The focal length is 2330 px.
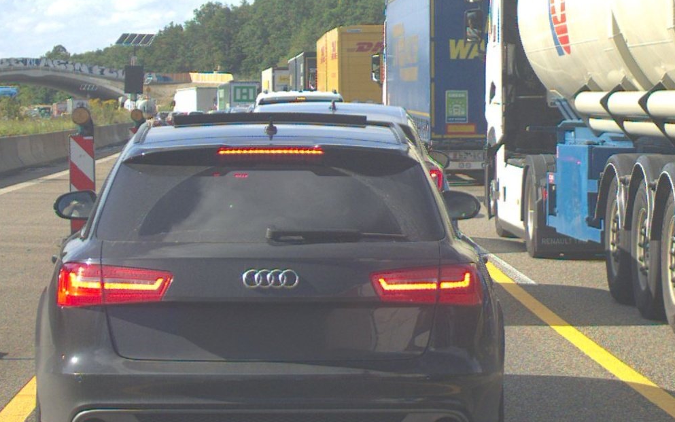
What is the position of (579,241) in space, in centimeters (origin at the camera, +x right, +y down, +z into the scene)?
(238, 30, 2297)

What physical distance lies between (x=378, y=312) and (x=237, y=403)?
0.61m

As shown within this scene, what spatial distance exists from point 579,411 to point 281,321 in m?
3.71

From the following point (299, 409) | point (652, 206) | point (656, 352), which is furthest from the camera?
point (652, 206)

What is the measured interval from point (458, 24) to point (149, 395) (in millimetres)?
34106

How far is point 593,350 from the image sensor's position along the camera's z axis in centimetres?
1470

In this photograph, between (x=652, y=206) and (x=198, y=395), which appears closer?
(x=198, y=395)

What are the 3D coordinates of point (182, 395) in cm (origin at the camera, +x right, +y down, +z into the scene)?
(-56, 66, 846)

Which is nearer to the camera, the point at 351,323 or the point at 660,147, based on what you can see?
the point at 351,323

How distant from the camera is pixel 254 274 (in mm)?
8476

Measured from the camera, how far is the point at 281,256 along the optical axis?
8499mm

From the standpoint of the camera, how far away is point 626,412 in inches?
461

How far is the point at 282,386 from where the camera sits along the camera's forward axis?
839cm

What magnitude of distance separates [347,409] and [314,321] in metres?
0.35

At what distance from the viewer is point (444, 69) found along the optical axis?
140ft

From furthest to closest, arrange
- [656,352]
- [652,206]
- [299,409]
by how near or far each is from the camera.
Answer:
1. [652,206]
2. [656,352]
3. [299,409]

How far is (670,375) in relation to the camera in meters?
13.3

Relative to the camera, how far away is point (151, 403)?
8443 millimetres

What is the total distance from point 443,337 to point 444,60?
34.3m

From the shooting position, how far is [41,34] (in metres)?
13.9

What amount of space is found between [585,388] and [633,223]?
5.73m

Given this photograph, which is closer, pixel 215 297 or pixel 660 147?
pixel 215 297

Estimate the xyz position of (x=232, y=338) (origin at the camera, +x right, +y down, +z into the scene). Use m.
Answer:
(-0.38, 0.46, 8.53)
